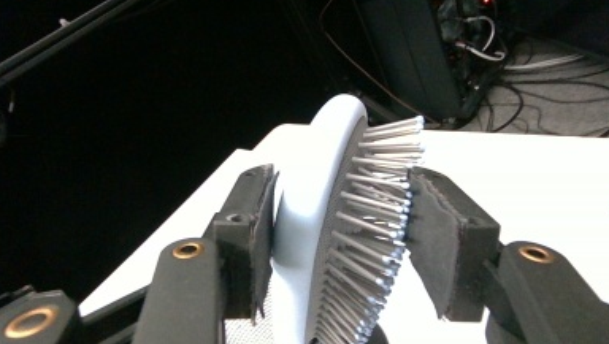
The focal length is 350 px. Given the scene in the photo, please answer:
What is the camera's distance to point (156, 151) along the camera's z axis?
43.36 inches

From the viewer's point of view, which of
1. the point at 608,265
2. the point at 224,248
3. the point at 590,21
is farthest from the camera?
the point at 590,21

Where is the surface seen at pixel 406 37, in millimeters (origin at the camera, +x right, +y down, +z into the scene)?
(360, -475, 1200)

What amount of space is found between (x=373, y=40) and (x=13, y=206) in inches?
48.21

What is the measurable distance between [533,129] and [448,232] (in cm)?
133.7

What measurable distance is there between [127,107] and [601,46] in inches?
59.87

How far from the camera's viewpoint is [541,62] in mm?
1392

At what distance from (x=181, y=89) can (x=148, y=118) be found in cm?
14.3

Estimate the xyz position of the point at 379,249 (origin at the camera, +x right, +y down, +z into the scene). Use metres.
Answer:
(0.021, 0.022, 0.097)

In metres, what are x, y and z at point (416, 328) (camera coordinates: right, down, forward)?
(0.080, 0.113, 0.248)

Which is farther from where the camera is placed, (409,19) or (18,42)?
(409,19)

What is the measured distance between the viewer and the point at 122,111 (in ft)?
3.351

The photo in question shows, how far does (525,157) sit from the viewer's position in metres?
0.328

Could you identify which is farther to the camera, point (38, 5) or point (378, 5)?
point (378, 5)

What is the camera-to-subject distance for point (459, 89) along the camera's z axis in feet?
4.187

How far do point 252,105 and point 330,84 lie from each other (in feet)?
1.098

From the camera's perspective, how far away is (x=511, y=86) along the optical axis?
1388mm

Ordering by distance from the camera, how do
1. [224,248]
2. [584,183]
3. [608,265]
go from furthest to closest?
[584,183] > [608,265] > [224,248]

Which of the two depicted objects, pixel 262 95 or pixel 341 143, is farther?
pixel 262 95

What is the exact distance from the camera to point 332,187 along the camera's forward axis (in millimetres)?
91

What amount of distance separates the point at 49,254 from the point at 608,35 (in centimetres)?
179.4

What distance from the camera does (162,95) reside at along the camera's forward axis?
1089mm

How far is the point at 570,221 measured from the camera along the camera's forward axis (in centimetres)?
24.7
